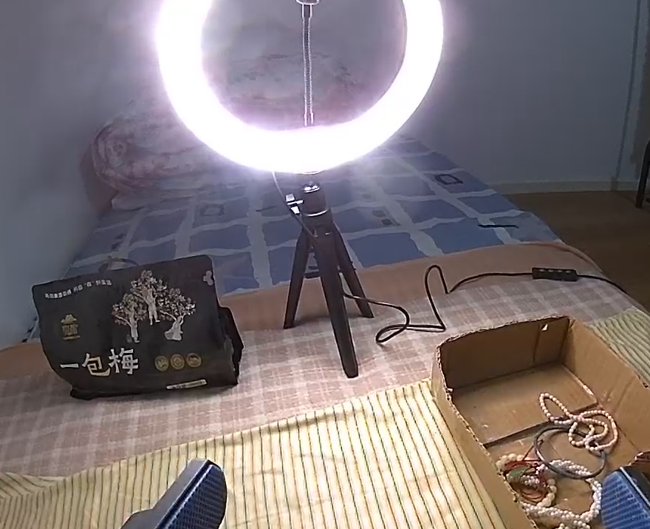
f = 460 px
Query: Out of point (337, 359) and point (446, 93), which is closer in?
Result: Point (337, 359)
Query: If I drew a straight line from point (351, 299) to point (337, 359), how long would it be? (Unit: mm) A rough figure will do.
Result: About 94 mm
Query: Work out how far point (617, 126) is from point (46, 403). (Unit: mm) A rough figure will do.
Result: About 2373 mm
Query: 600 mm — is point (105, 156) closer than that to the camera? True or false?
Result: False
Query: How far apart are point (52, 260) and point (105, 156) in real space, point to point? (Unit: mm) A rough figure will do.
Result: About 327 mm
